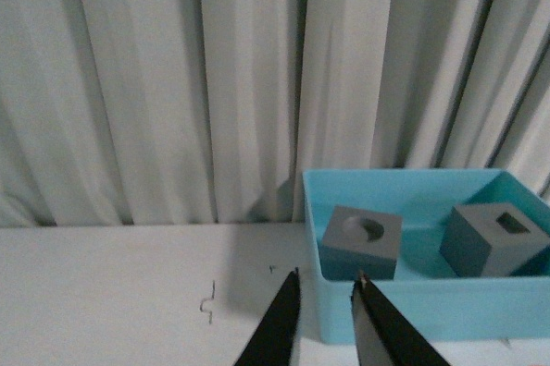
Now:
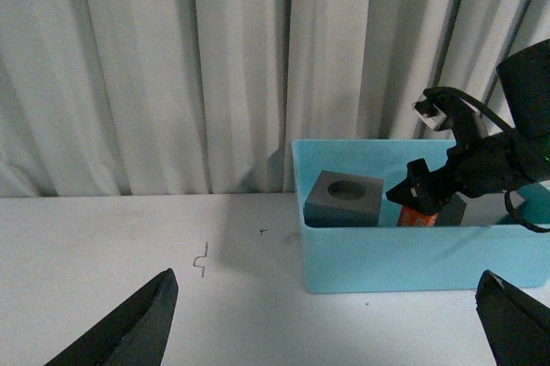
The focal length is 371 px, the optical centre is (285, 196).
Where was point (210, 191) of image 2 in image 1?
[216, 220]
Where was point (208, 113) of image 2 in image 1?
[215, 142]
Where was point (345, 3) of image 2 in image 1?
[364, 29]
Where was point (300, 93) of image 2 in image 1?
[313, 122]
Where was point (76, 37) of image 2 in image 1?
[74, 64]
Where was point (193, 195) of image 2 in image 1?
[199, 225]
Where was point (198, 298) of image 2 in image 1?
[205, 350]
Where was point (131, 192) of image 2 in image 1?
[132, 222]
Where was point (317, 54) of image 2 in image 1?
[332, 82]
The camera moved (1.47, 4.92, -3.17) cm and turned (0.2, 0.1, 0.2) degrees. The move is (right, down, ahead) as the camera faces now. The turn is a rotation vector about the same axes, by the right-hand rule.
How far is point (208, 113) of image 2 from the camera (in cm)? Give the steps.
Match in image 1: (215, 142)
Lens distortion: small
With the camera's turn undone = (215, 142) rotated by (-0.2, -0.1, -0.2) degrees = (214, 144)
Parallax in y = 144 - 113 = 31 px
Pixels from centre = 144 - 196 = -52 px
Depth = (focal length * move down - pixels from centre * move ahead) / parallax = (371 * 4.92 - (-52) * (-3.17)) / 31 = (1825.32 - 164.84) / 31 = 1660.48 / 31 = 53.6 cm
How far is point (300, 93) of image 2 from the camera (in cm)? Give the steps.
Match in image 1: (313, 122)
Lens distortion: small
With the camera's turn undone = (313, 122) rotated by (-0.2, -0.1, -0.2) degrees = (312, 123)
Parallax in y = 123 - 93 = 30 px
Pixels from centre = 123 - 196 = -73 px
Depth = (focal length * move down - pixels from centre * move ahead) / parallax = (371 * 4.92 - (-73) * (-3.17)) / 30 = (1825.32 - 231.41) / 30 = 1593.91 / 30 = 53.1 cm
